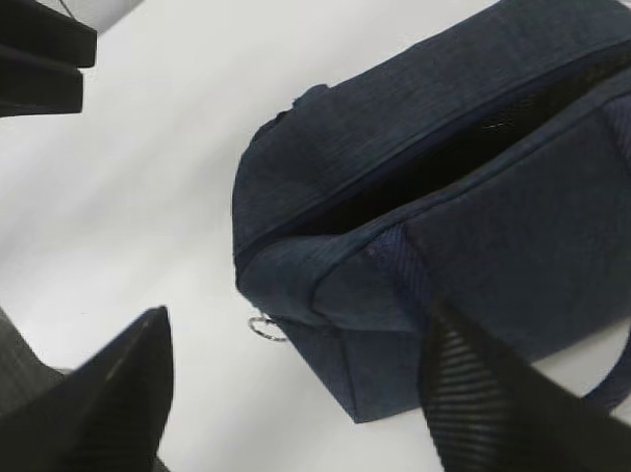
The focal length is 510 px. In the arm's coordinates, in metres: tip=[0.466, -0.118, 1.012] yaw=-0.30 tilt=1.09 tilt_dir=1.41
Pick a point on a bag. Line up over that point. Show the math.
Bag: pixel (454, 199)
Going straight down, the gripper lands: below the picture
Gap right in the picture ~ 0.051 m
Gap up in the picture ~ 0.074 m
Picture right, in the arm's axes = (cos(yaw), sin(yaw)) = (cos(-0.30), sin(-0.30)) = (0.955, -0.296)
Picture up, in the arm's axes = (-sin(yaw), cos(yaw)) = (0.296, 0.955)
Move = gap right * picture right + gap up * picture up = 0.051 * (0.955, -0.296) + 0.074 * (0.296, 0.955) = (0.071, 0.056) m
New position = tip + move = (0.466, -0.118) + (0.071, 0.056) = (0.537, -0.062) m
Length of the move = sqrt(0.071**2 + 0.056**2) = 0.090 m
Already lined up (within 0.02 m)? 0.090 >= 0.02, so no
